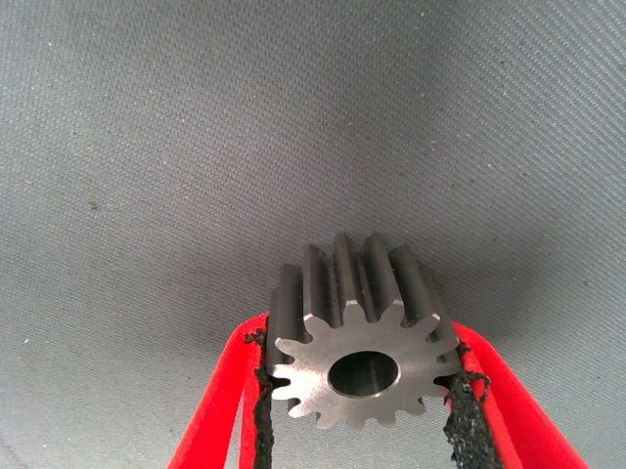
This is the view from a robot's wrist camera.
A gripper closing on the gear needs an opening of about 40 millimetres.
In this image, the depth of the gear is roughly 74 millimetres.
